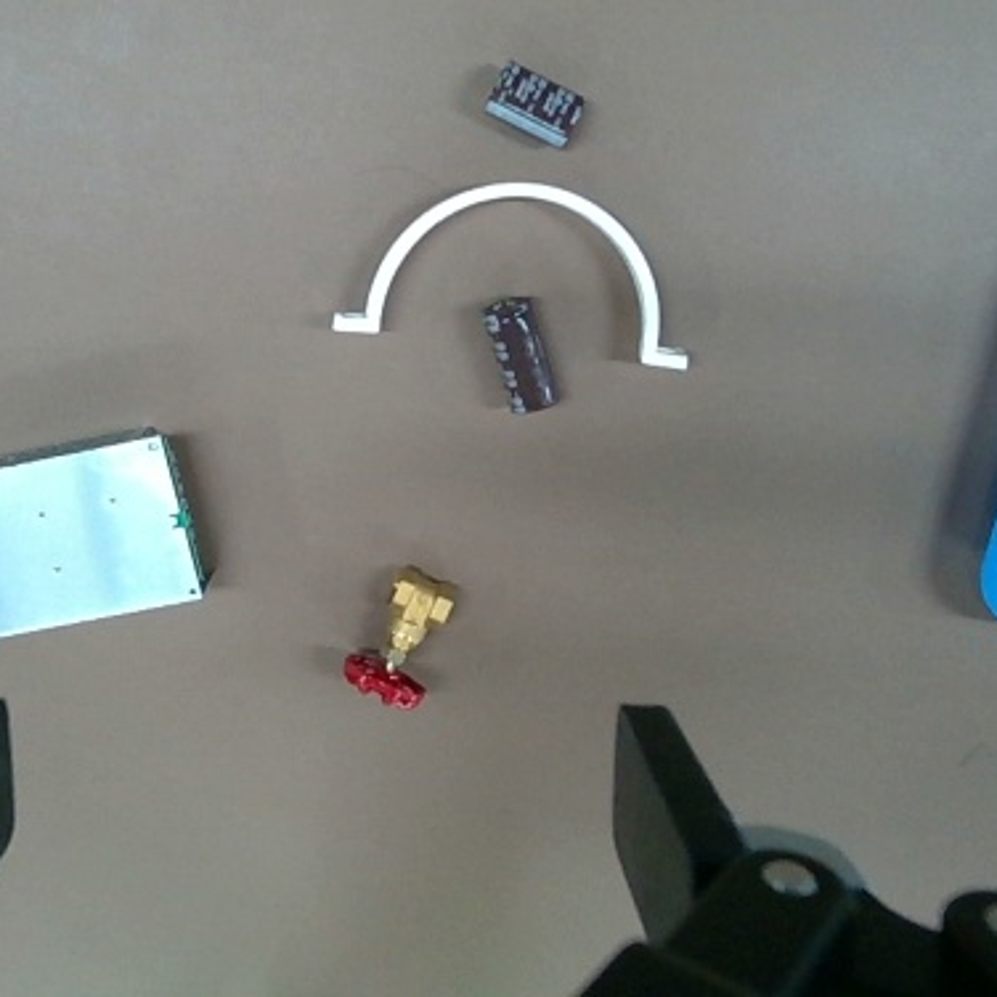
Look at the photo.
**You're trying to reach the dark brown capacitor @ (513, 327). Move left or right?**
Right

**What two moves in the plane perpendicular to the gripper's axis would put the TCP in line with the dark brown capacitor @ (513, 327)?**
Right by 84mm / up by 51mm

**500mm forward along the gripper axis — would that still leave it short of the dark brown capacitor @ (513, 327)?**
Nope

